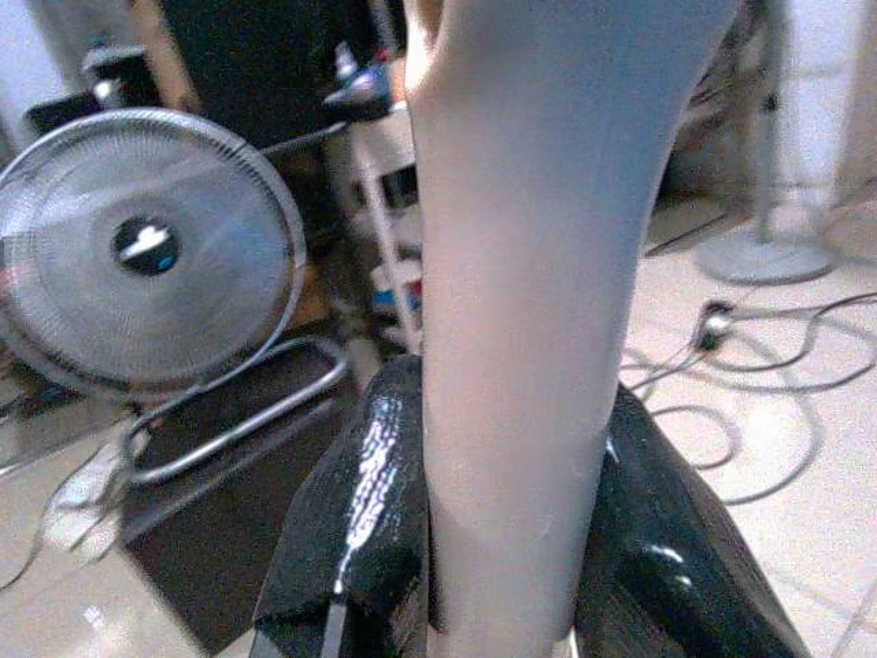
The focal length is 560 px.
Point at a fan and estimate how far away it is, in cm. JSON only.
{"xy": [154, 239], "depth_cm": 78.3}
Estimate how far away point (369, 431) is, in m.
0.065
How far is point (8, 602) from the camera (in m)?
1.021
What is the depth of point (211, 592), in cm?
83.4
